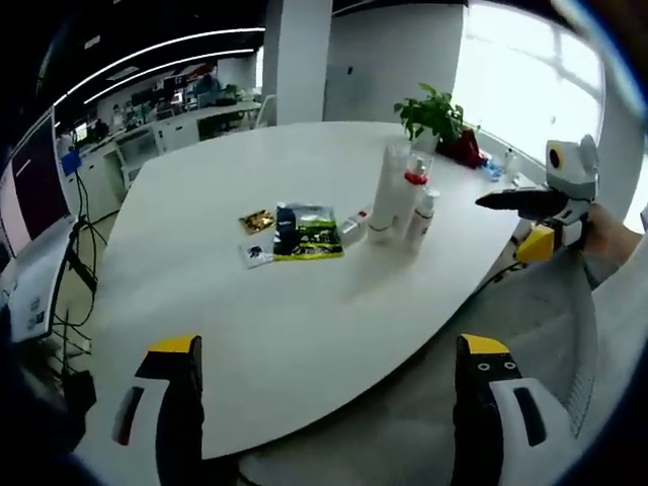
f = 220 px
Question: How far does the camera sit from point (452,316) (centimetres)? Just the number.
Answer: 29

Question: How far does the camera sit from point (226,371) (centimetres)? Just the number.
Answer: 20

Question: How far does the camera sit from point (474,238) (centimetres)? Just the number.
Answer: 43

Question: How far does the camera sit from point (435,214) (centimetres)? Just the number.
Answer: 49

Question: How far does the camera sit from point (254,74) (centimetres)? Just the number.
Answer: 340

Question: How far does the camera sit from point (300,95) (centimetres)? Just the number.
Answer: 242

